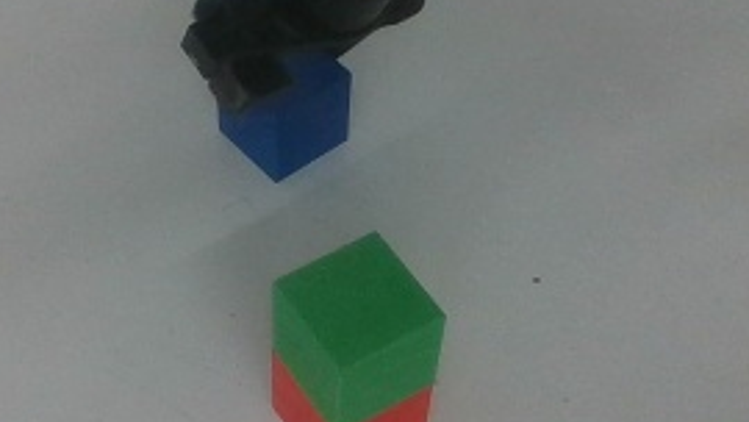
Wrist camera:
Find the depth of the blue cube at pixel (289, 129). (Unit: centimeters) 62.7 centimeters
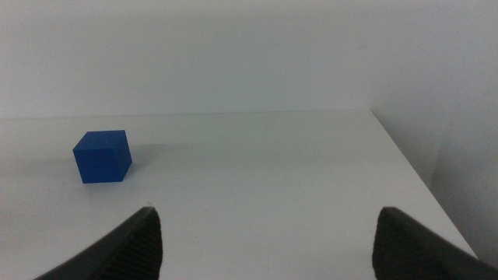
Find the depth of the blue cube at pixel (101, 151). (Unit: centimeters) 43.4 centimeters
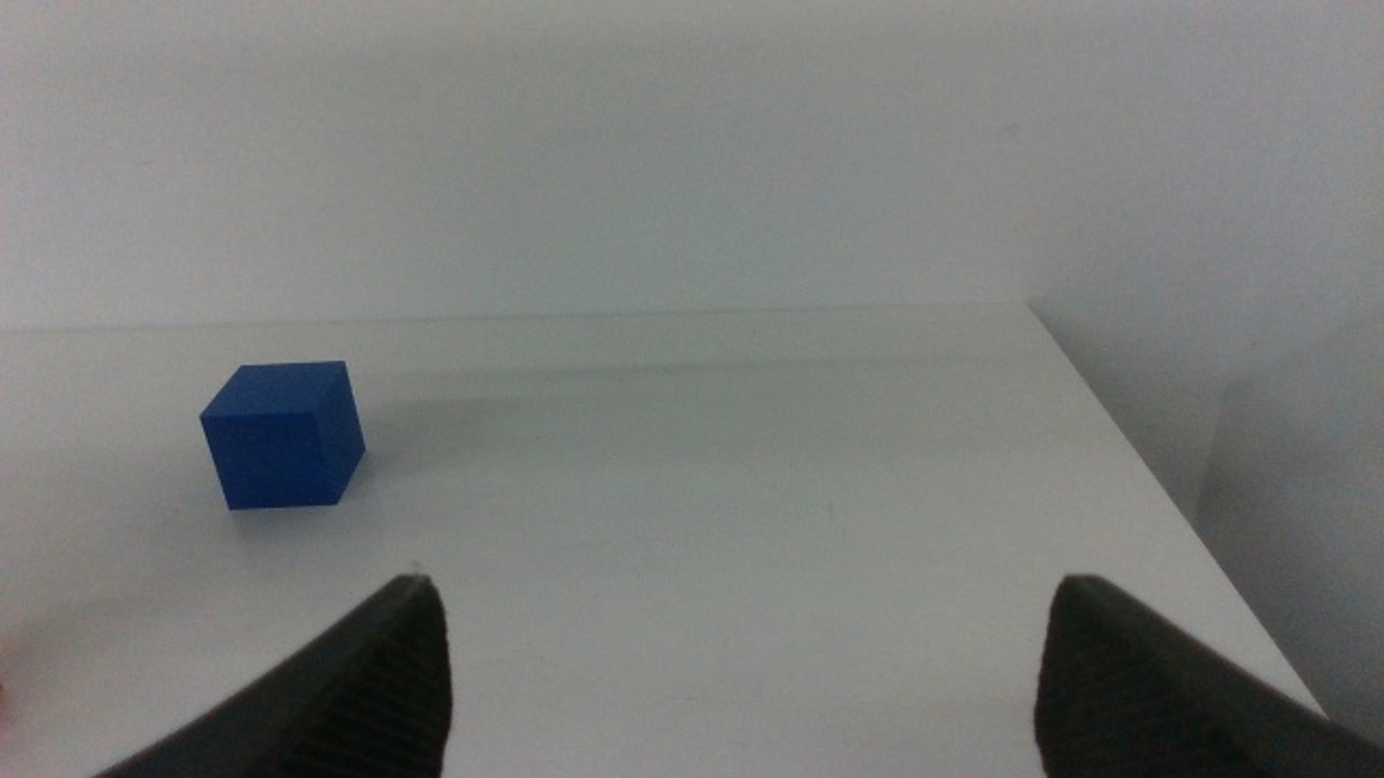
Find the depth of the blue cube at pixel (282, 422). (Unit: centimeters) 43.5 centimeters
